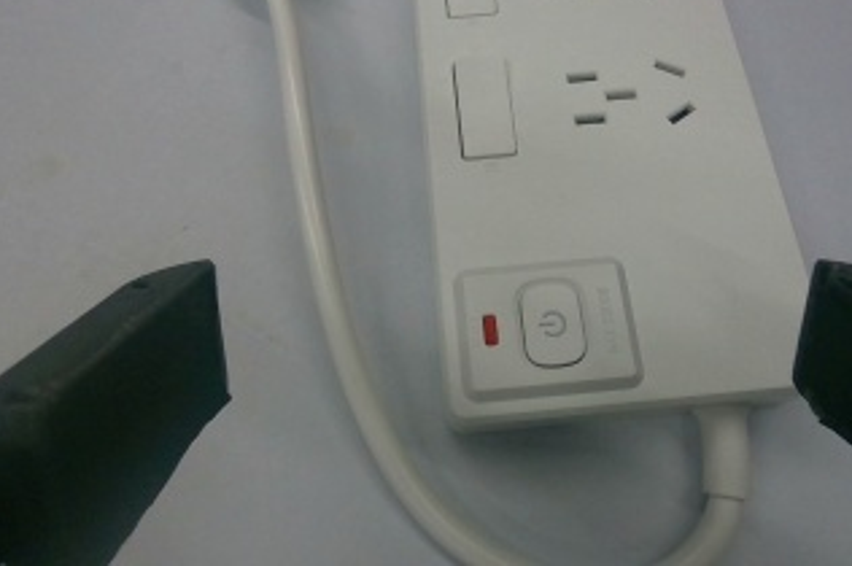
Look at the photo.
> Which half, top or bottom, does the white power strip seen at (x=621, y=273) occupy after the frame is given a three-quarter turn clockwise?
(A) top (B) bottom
(A)
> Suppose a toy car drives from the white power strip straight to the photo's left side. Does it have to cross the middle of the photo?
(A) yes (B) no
(A)
